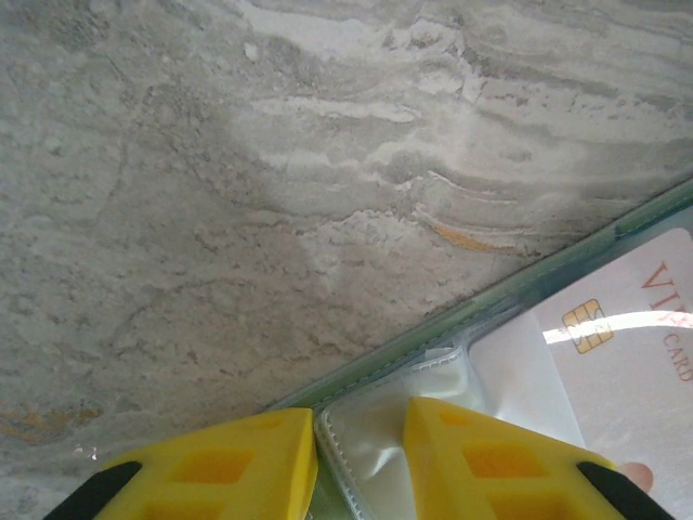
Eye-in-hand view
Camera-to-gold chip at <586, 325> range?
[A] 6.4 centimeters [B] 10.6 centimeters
[B]
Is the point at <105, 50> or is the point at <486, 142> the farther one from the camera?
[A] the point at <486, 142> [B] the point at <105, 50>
[A]
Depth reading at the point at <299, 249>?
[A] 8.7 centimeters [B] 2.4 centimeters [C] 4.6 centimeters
[A]
